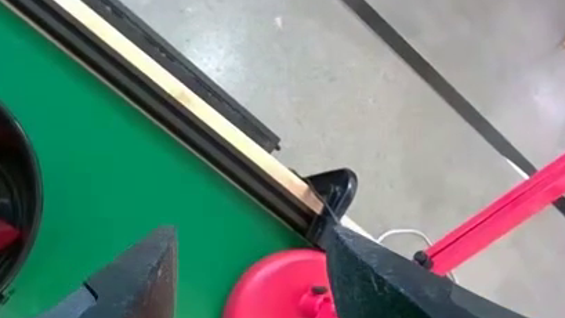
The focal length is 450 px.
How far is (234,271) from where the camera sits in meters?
0.383

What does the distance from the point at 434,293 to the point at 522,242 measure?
1899mm

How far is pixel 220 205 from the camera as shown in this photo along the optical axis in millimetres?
390

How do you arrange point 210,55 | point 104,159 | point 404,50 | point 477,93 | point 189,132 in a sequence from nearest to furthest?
point 104,159 < point 189,132 < point 210,55 < point 404,50 < point 477,93

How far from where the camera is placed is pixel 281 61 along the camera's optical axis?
1451 millimetres

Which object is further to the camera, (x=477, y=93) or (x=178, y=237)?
(x=477, y=93)

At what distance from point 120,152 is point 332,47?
1.285 metres

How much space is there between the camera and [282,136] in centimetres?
139.0

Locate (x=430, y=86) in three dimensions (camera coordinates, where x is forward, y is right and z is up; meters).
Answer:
(1.717, 0.525, 0.260)

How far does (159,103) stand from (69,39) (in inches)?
3.46

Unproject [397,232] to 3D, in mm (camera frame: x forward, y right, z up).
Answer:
(1501, 362, -239)

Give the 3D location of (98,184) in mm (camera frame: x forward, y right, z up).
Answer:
(347, -149, -21)

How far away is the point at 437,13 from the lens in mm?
1819

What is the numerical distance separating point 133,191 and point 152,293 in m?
0.300

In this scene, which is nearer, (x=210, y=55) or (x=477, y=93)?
(x=210, y=55)

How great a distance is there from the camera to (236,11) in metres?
1.418

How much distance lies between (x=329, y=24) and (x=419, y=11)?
0.417 metres

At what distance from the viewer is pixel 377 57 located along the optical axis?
163.6 centimetres

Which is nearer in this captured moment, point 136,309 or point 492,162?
point 136,309

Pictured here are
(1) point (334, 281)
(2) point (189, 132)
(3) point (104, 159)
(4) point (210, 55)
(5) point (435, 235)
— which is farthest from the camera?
(5) point (435, 235)

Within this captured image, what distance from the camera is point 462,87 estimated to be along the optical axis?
5.875 feet

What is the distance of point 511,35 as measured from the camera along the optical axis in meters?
1.984

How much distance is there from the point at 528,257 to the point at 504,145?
1.377 ft
